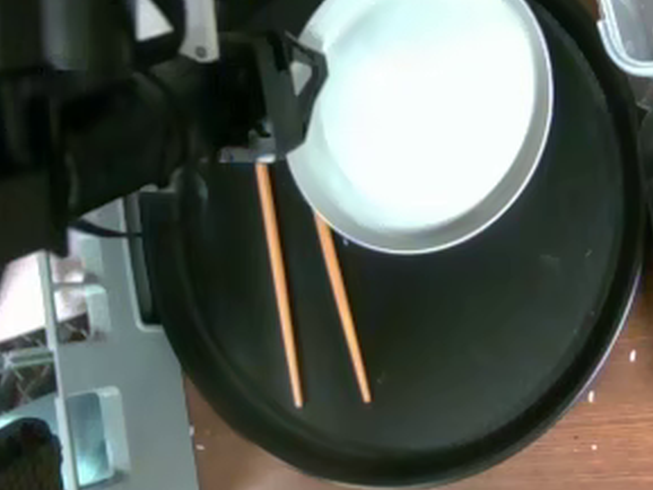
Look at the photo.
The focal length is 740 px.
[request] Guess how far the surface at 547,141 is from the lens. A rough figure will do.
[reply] approximately 42 cm
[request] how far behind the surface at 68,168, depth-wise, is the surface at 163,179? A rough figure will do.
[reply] approximately 5 cm
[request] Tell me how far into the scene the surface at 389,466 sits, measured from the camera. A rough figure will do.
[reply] approximately 47 cm
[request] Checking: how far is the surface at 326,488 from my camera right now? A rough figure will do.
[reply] approximately 51 cm
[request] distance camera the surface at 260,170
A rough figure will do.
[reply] approximately 53 cm
